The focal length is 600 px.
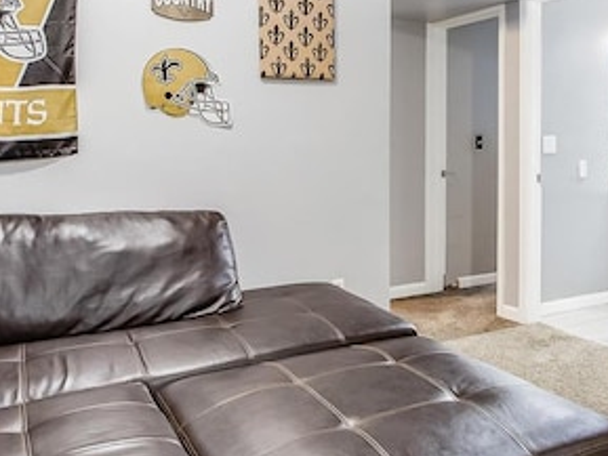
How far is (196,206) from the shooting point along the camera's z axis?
3052 millimetres

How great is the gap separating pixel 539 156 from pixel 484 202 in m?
1.20

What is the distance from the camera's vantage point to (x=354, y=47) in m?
3.28

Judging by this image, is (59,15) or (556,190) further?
(556,190)

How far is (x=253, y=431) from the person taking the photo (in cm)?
151

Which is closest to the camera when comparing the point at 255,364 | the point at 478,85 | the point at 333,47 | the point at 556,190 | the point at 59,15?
the point at 255,364

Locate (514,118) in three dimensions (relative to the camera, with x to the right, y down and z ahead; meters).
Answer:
(1.41, -0.73, 3.80)

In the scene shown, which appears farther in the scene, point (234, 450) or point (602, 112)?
point (602, 112)

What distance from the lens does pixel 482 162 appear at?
487cm

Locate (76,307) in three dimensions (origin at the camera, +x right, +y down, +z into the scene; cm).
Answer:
(-77, 27, 242)

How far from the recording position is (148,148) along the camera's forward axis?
295 centimetres

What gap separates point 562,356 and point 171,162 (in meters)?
2.30

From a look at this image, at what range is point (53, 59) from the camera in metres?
2.72

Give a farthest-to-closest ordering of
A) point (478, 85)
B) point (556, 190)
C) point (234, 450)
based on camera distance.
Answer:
1. point (478, 85)
2. point (556, 190)
3. point (234, 450)

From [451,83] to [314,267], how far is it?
87.4 inches

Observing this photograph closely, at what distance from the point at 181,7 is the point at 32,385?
1.76 metres

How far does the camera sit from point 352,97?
3.29m

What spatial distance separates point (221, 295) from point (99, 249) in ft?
1.58

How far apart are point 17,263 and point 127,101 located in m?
0.87

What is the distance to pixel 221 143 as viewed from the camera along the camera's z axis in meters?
3.07

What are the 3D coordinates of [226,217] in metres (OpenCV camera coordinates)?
(-0.35, -0.07, 3.10)

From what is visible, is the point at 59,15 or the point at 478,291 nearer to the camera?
the point at 59,15

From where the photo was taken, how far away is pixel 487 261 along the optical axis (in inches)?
196
